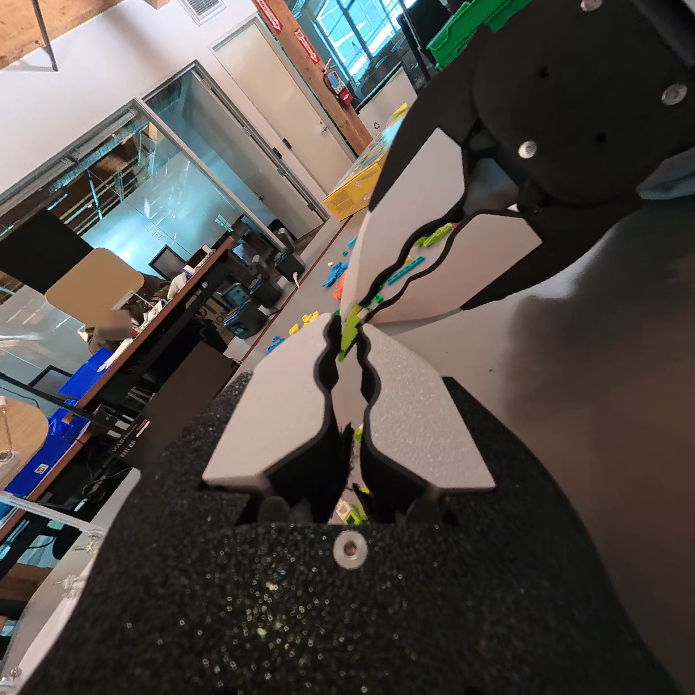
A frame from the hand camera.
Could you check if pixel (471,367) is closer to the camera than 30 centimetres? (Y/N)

Y.

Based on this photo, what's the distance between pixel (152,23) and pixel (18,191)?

236.6 centimetres.

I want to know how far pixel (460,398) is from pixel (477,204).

10.6 centimetres.

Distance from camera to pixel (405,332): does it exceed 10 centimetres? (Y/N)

Y.

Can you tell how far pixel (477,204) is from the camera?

14.2 centimetres.

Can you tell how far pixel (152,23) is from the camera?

322.1 centimetres.

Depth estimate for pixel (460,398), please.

8.6 centimetres.

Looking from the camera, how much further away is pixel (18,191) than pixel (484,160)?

260.9 centimetres.

